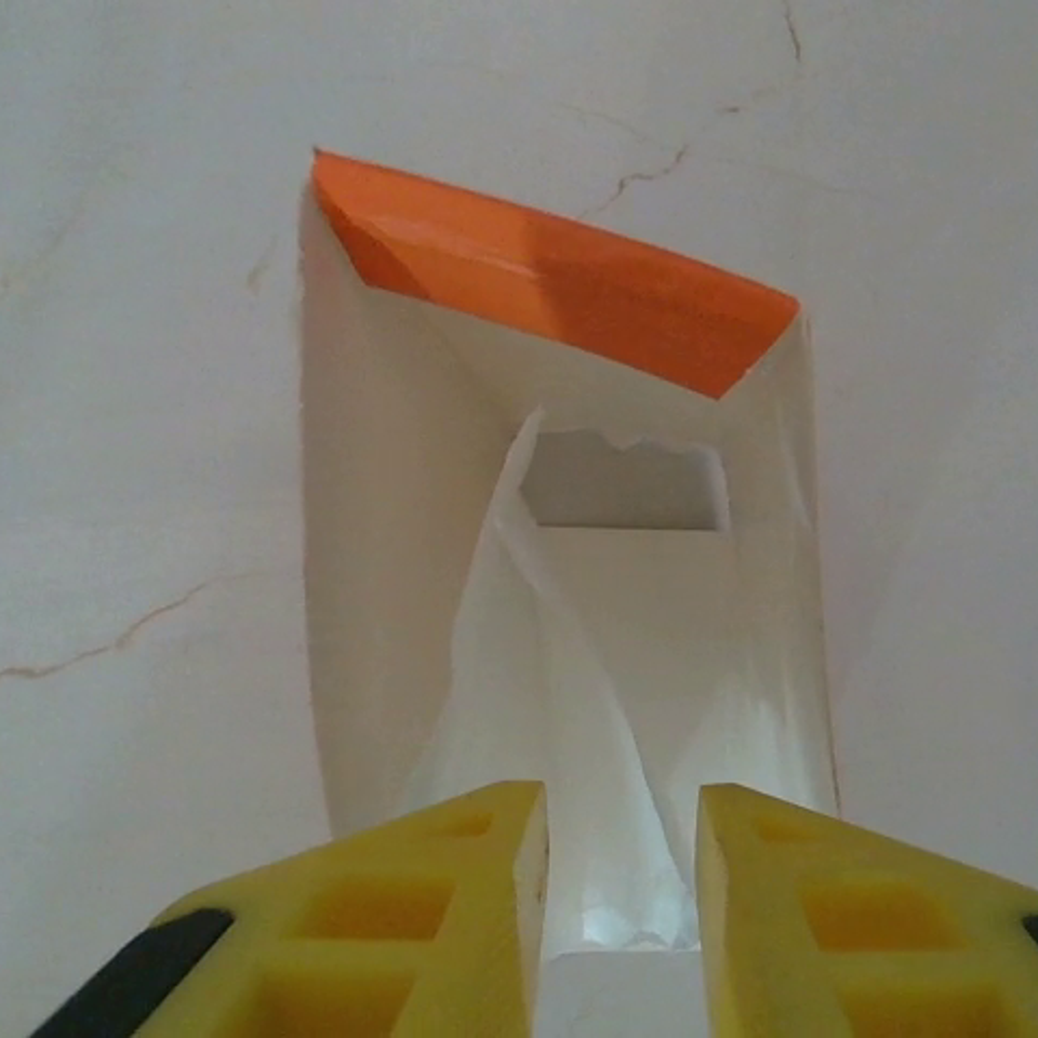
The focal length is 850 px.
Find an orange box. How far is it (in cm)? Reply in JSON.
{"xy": [552, 271], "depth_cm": 8.4}
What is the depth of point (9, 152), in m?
0.203
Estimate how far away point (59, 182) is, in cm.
20.4
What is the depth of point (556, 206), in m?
0.219
